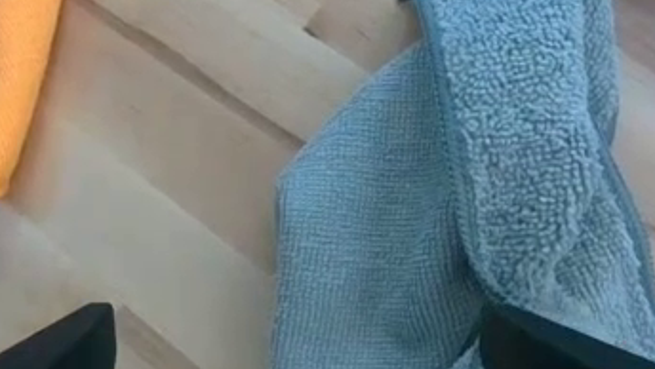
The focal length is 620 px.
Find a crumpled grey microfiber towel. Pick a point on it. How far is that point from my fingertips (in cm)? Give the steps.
Where the fingertips would meet: at (324, 334), depth ≈ 10.9 cm
Crumpled grey microfiber towel: at (488, 282), depth ≈ 17.5 cm
Forward = object depth - fingertip depth = 17.5 - 10.9 = 6.6 cm
Right of the fingertips ≈ 5.3 cm
Down from the fingertips ≈ -0.3 cm
Straight-line distance = √(forward² + right² + down²) = √(6.6² + 5.3² + (-0.3)²) = 8.5 cm
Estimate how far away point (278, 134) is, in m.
0.243
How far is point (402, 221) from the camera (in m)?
0.200
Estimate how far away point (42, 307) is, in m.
0.253
